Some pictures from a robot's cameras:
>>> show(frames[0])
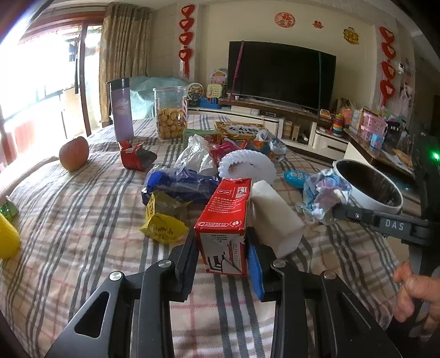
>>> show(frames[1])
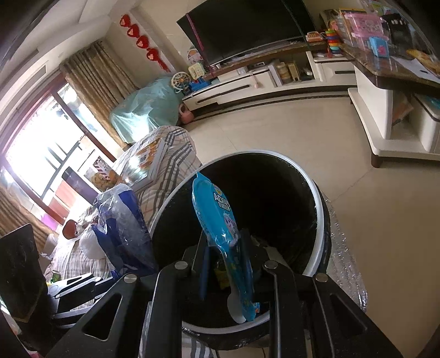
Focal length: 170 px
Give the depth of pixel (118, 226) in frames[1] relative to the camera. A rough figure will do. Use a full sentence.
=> Pixel (118, 226) in frames[1] sits 0.13 m from the camera.
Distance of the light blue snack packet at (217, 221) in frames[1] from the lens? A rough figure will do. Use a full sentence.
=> The light blue snack packet at (217, 221) in frames[1] sits 0.10 m from the camera.
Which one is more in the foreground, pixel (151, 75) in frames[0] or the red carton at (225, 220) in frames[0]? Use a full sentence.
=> Measured from the camera, the closer of pixel (151, 75) in frames[0] and the red carton at (225, 220) in frames[0] is the red carton at (225, 220) in frames[0].
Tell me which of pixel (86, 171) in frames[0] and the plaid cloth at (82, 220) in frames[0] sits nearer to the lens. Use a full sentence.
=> Of pixel (86, 171) in frames[0] and the plaid cloth at (82, 220) in frames[0], nearest the camera position is the plaid cloth at (82, 220) in frames[0].
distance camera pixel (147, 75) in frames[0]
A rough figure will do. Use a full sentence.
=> From the lens, pixel (147, 75) in frames[0] is about 2.15 m away.
